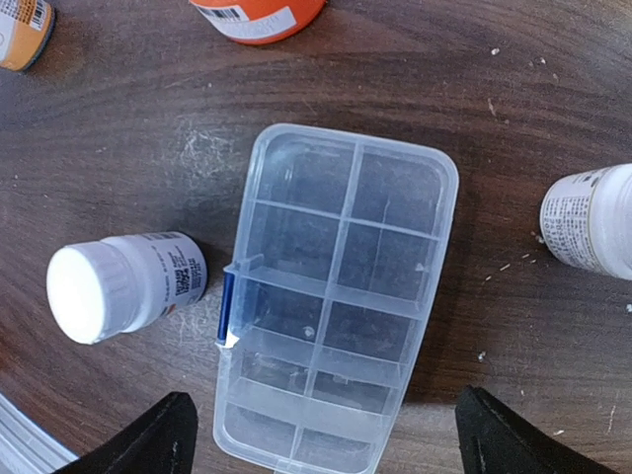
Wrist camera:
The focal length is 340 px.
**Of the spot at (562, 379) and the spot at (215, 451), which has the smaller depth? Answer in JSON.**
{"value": "spot at (562, 379)"}

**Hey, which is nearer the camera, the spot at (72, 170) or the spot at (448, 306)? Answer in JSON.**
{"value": "spot at (448, 306)"}

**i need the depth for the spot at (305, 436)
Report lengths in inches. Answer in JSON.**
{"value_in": 4.8}

